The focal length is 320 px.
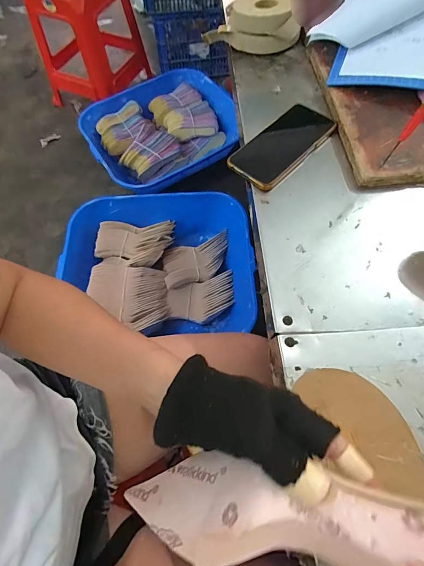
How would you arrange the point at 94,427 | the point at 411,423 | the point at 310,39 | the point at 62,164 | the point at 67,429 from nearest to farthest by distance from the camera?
the point at 411,423 → the point at 67,429 → the point at 94,427 → the point at 310,39 → the point at 62,164

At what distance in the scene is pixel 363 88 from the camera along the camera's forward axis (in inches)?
18.23

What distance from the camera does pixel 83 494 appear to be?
0.344 m

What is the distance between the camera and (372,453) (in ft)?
0.995

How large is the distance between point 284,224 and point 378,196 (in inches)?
5.16

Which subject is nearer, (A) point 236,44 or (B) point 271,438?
(B) point 271,438

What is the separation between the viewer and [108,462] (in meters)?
0.425

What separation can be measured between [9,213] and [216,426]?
146.9cm

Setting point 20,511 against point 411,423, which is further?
point 411,423

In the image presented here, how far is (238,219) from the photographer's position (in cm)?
111.9

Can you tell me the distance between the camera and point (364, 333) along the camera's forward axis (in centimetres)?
34.9

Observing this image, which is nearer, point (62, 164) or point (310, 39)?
point (310, 39)

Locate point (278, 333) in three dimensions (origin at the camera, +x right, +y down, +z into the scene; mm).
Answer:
(69, 50, 350)

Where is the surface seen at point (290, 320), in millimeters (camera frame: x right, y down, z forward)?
(84, 38, 356)

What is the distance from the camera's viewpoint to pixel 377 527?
200 mm

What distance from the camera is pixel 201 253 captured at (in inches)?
43.25

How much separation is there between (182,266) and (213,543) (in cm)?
91.0

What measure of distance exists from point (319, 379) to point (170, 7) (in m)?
1.609

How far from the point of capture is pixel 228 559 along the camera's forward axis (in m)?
0.196

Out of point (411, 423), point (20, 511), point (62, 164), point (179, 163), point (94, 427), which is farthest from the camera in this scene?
point (62, 164)

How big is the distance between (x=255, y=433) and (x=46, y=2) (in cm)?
160.7

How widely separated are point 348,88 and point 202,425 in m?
0.502

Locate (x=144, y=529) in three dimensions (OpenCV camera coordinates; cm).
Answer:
(-8.3, 29.4, 41.5)
